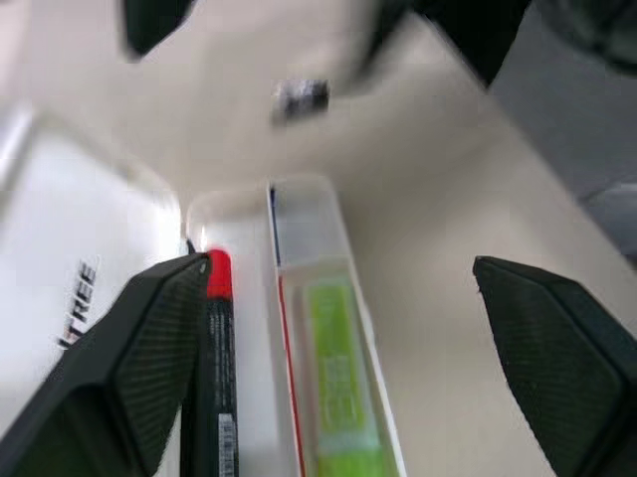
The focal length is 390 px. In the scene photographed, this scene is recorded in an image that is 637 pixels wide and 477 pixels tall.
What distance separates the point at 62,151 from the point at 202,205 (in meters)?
0.081

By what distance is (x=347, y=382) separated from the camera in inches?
6.44

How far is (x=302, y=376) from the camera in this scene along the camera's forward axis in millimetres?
169

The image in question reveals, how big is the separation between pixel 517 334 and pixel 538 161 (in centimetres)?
20.3

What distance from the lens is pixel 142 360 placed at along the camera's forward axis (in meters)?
0.064

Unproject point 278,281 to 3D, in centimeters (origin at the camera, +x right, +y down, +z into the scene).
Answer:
(-2.0, 2.1, 19.5)

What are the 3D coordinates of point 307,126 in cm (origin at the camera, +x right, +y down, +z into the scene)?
(-0.7, -7.9, 27.3)

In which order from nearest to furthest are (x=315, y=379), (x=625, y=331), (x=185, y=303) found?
(x=625, y=331) → (x=185, y=303) → (x=315, y=379)

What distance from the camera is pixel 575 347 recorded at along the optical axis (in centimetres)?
6.4

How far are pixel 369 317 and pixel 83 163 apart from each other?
14.8 cm

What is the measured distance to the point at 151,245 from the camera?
18.6 cm

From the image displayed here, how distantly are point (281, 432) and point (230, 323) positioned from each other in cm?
5.2

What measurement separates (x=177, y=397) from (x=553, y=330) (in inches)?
2.86

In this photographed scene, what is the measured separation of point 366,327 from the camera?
0.191m

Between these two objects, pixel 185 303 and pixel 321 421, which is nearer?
pixel 185 303

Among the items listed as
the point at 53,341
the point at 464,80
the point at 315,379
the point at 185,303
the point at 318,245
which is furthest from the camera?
the point at 464,80

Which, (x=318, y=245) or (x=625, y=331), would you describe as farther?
(x=318, y=245)

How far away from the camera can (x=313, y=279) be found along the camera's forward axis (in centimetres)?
19.3

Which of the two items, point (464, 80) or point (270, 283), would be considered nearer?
point (270, 283)

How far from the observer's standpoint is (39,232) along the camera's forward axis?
0.139 metres

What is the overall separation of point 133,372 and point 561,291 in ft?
0.248

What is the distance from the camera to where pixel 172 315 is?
0.076 meters

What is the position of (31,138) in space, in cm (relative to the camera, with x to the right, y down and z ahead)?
(-10.8, -3.8, 14.7)
